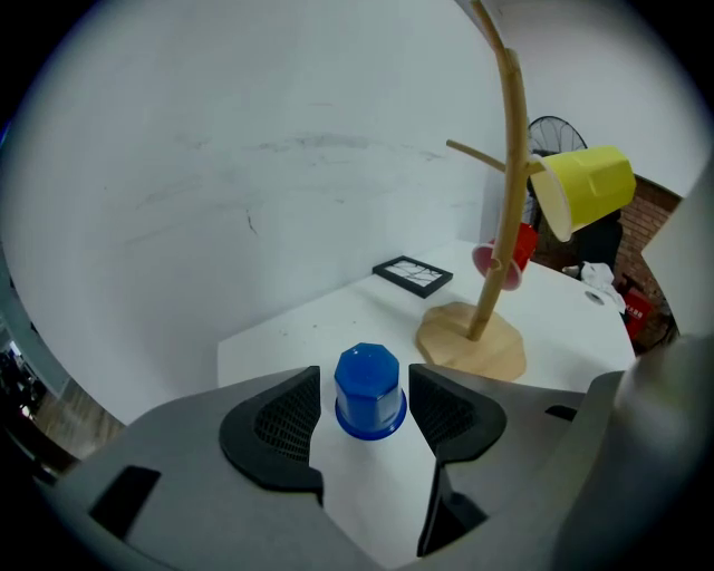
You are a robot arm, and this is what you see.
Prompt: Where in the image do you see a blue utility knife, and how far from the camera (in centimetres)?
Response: This photo doesn't show any blue utility knife.

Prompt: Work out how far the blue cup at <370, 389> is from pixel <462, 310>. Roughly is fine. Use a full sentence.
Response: The segment joining the blue cup at <370, 389> and pixel <462, 310> has a length of 22cm.

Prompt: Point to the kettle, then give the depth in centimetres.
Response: The camera can't see the kettle from here.

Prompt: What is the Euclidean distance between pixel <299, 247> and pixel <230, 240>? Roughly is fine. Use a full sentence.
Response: The direct distance between pixel <299, 247> and pixel <230, 240> works out to 11cm.

